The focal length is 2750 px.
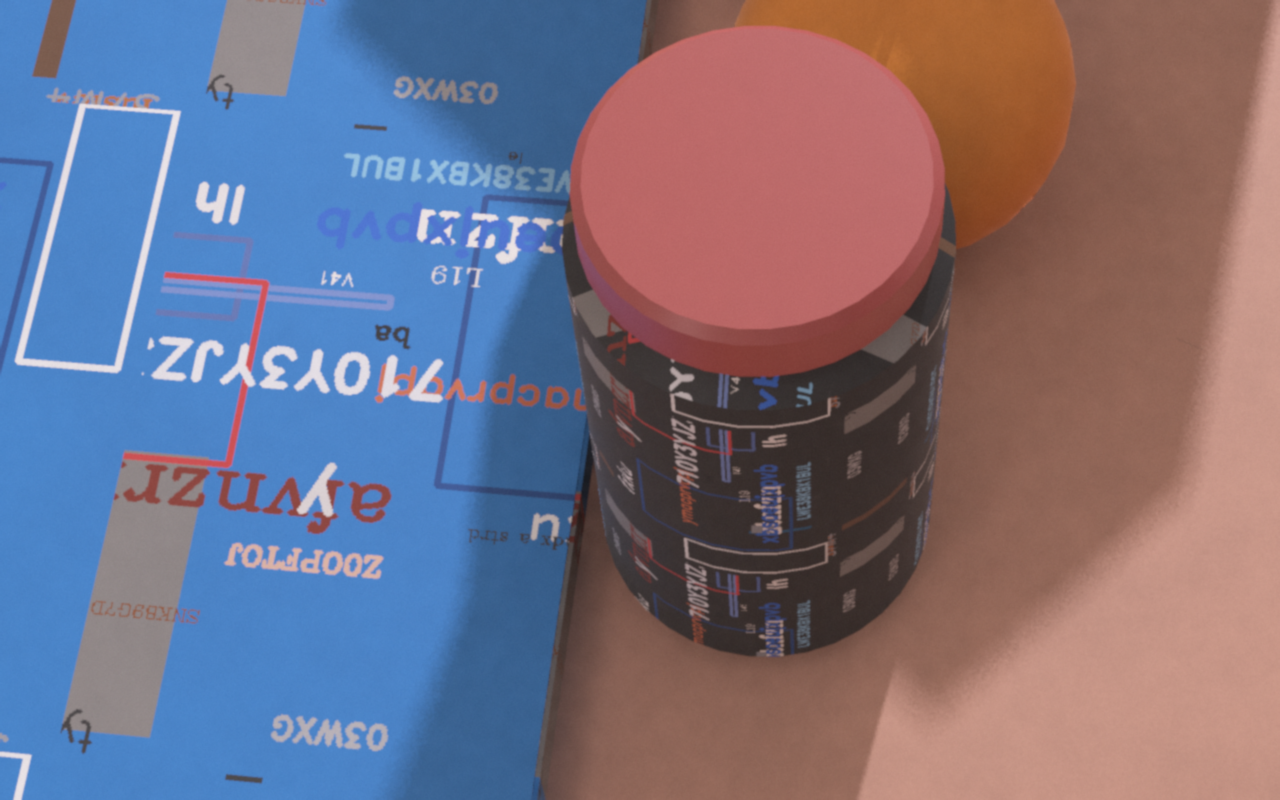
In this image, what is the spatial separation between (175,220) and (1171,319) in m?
0.22

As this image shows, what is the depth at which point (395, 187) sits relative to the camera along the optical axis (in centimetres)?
61.3

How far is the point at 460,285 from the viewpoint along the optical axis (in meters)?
0.60

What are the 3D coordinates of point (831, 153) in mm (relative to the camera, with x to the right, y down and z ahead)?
(32, -42, 466)

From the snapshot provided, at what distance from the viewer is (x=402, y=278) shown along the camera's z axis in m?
0.60

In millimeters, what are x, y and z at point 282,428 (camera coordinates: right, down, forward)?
(-76, 6, 587)

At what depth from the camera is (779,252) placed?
0.46 metres

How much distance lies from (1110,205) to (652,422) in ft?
0.58

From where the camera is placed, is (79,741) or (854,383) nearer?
(854,383)

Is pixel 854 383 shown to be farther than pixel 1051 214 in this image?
No

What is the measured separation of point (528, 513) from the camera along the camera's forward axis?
1.886 feet

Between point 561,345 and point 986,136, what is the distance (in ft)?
0.33

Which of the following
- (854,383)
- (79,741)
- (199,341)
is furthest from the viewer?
(199,341)

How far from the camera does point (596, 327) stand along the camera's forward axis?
0.47 metres

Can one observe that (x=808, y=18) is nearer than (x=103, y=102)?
Yes

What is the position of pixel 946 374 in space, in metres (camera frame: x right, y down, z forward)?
(0.067, -0.006, 0.601)

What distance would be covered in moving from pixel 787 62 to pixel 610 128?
3.3 cm

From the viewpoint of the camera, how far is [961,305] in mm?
608

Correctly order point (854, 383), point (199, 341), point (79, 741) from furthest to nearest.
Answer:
point (199, 341), point (79, 741), point (854, 383)

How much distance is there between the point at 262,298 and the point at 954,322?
15.2 centimetres

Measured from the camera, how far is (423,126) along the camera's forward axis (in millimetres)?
620

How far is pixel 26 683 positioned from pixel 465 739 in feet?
0.30

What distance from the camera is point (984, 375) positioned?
0.60 metres
